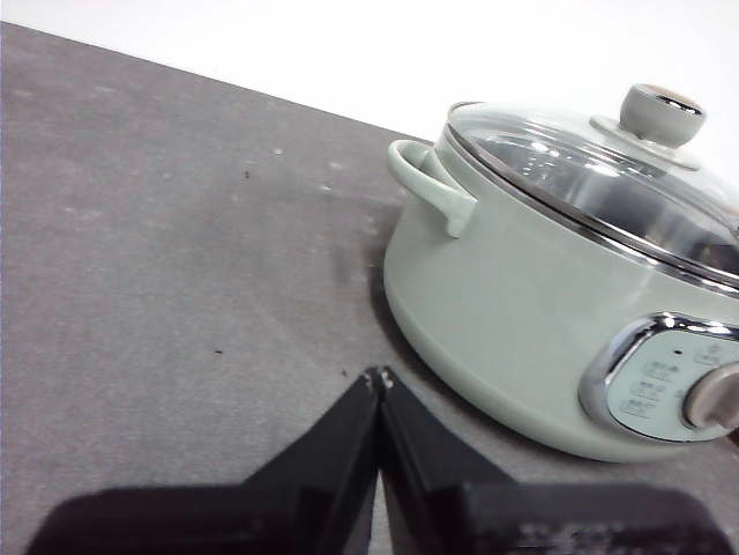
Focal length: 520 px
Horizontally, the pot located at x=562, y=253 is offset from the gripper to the right.
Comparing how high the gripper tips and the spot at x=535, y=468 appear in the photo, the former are higher.
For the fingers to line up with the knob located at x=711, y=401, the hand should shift 17 centimetres right.
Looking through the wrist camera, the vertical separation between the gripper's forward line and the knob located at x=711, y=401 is 8 centimetres down.
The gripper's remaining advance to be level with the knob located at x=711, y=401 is 11 centimetres.
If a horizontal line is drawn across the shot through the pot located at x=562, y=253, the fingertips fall below it.
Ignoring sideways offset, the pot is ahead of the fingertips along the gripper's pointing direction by 13 centimetres.
